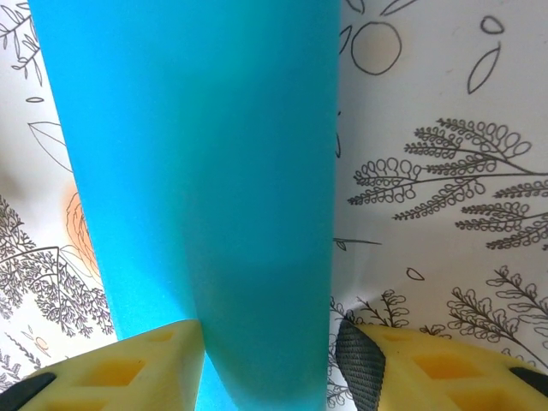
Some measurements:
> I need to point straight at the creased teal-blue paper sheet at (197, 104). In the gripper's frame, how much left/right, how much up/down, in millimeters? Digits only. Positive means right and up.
(-19, 61)
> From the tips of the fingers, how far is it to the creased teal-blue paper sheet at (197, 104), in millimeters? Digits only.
64
